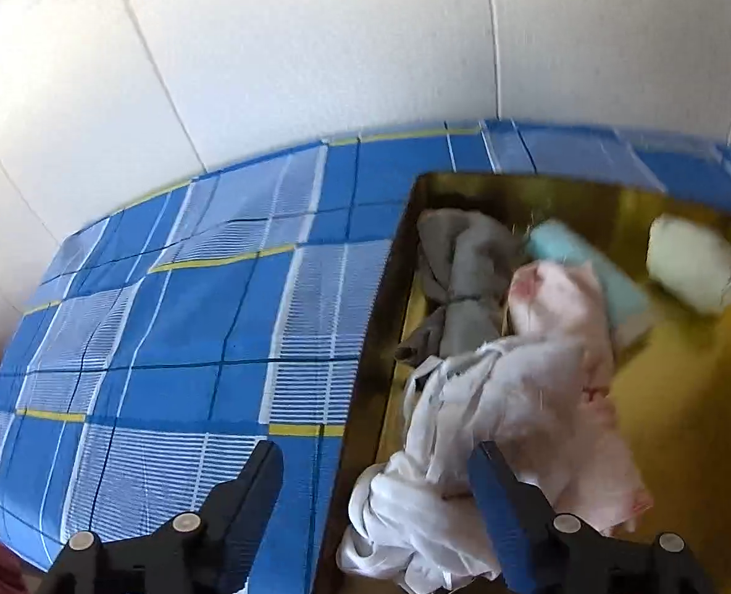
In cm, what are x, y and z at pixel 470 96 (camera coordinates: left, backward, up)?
(-12.4, -40.5, 24.8)

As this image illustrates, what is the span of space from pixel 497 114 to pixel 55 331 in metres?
0.598

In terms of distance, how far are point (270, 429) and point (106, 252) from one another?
392 millimetres

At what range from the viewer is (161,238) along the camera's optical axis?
1.329 feet

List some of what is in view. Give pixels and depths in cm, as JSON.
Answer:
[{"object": "white bundled cloth", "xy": [439, 472], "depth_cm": 11.6}, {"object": "pale cream roll", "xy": [693, 268], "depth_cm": 18.4}, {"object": "blue checked tablecloth", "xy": [180, 361], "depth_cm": 26.8}, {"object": "grey cloth", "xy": [464, 281], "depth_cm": 21.4}, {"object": "pink cloth", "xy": [556, 311], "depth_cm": 17.8}]

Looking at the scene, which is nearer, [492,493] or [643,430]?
[492,493]

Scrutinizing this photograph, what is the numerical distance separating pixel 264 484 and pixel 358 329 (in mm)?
172

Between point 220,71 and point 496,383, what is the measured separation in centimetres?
46.2

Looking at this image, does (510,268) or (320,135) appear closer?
(510,268)

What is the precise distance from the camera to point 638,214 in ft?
0.740

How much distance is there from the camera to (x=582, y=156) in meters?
0.351

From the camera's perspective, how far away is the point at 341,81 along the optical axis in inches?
15.83

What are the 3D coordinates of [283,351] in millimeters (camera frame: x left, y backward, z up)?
(56, -254, -36)

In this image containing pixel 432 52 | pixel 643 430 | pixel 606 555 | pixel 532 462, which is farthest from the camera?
pixel 432 52

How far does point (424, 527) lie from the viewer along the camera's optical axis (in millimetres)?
106

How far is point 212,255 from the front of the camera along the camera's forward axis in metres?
0.351

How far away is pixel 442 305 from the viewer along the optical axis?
0.214 metres

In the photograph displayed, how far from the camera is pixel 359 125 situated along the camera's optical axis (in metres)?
0.446
